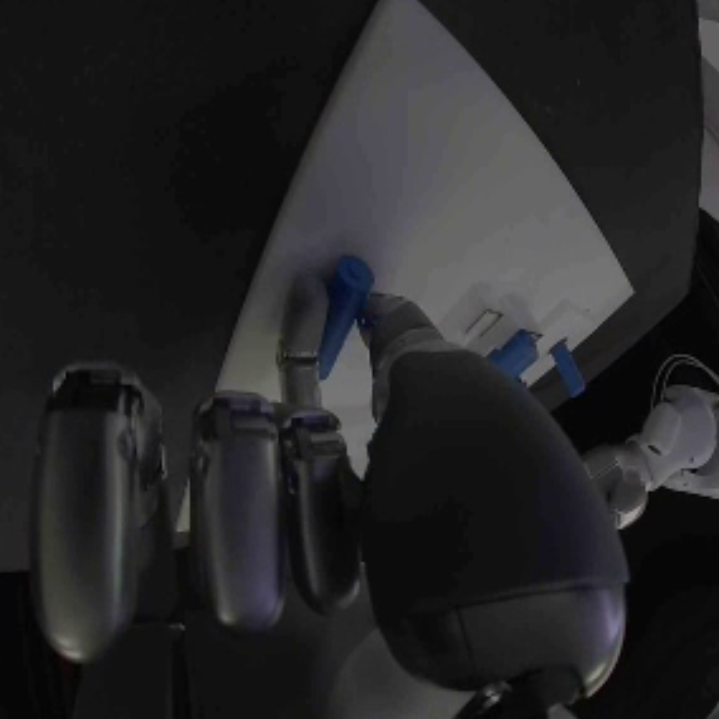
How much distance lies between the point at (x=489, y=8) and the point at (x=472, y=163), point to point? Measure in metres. 0.044 m
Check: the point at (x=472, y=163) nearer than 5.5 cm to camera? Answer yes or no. no
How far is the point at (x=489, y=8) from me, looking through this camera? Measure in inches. 2.8 in
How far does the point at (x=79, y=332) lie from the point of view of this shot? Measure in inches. 4.0 in
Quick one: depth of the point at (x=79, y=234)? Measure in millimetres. 78 mm
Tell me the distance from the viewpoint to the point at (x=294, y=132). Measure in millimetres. 86 mm
